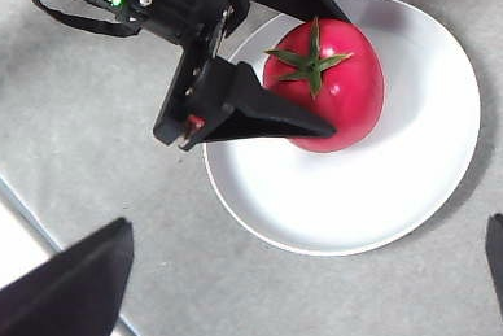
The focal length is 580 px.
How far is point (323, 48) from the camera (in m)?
0.335
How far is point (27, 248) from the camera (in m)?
0.426
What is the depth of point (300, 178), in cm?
38.5
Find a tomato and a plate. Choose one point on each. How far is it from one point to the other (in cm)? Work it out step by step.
Tomato: at (333, 88), depth ≈ 32.8 cm
Plate: at (428, 134), depth ≈ 37.3 cm
Gap in the image plane ≈ 6.8 cm
Depth gap = 37.3 - 32.8 = 4.5 cm
Total distance = sqrt(gap in the image plane^2 + depth gap^2) = sqrt(6.8^2 + 4.5^2) = 8.2 cm
